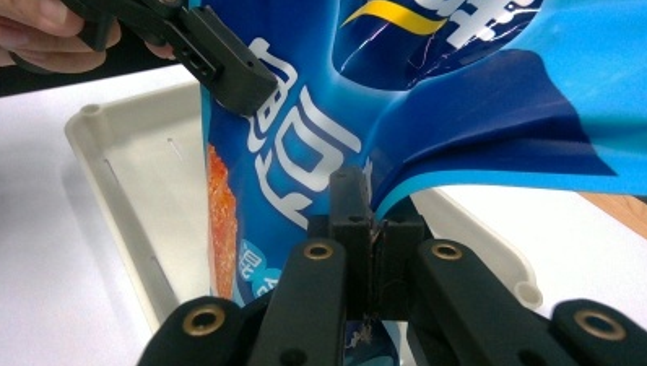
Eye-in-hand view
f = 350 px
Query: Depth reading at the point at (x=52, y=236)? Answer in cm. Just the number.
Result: 24.8
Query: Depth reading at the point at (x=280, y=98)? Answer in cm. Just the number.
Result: 11.8
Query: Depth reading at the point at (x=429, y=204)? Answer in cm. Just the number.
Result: 27.0
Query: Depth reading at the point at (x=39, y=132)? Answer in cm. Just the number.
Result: 31.9
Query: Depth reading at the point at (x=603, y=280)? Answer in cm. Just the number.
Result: 26.8
